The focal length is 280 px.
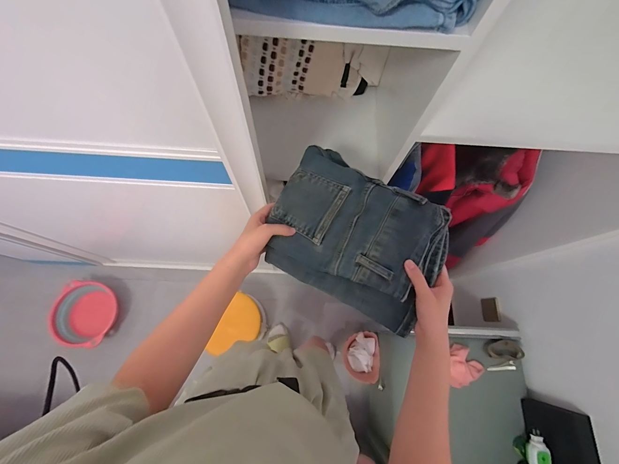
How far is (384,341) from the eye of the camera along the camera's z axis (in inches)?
43.06

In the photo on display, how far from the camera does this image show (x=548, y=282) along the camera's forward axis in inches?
36.11

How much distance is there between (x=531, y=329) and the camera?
94.7 cm

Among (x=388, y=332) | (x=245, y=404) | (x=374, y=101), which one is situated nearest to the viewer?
(x=245, y=404)

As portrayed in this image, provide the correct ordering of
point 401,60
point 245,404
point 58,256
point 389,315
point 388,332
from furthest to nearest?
point 58,256 → point 388,332 → point 401,60 → point 389,315 → point 245,404

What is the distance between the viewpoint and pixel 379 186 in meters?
0.457

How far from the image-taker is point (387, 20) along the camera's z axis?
0.999ft

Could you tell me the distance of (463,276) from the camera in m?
1.142

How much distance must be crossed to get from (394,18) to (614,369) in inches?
39.65

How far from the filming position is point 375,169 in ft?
2.196

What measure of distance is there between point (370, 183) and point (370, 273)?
150 millimetres

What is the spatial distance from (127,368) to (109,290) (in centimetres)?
122.4

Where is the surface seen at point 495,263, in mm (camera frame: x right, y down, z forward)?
(676, 115, 1004)

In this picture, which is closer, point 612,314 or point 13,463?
point 13,463

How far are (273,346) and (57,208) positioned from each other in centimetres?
105.3

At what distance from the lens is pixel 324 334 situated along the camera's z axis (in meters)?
1.924

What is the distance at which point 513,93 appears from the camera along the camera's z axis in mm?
658

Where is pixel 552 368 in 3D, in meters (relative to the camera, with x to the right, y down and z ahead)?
(0.767, 0.431, 0.871)

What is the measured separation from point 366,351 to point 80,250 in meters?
1.371

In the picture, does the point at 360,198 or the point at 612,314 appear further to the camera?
the point at 612,314

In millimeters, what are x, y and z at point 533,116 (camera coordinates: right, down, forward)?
(543, -280, 668)

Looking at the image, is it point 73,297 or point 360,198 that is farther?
point 73,297

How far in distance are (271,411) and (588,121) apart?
0.854 m
